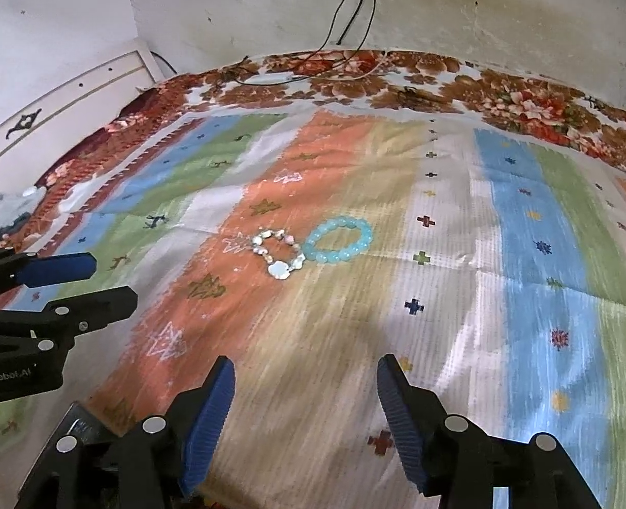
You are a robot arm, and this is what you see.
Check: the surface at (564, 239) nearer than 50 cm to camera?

yes

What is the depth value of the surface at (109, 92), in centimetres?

85.8 cm

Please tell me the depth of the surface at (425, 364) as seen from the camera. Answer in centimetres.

20.9 cm

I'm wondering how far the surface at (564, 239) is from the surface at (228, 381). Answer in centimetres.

38.3 cm

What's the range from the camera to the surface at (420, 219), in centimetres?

32.8 cm

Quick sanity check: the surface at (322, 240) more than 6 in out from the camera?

yes

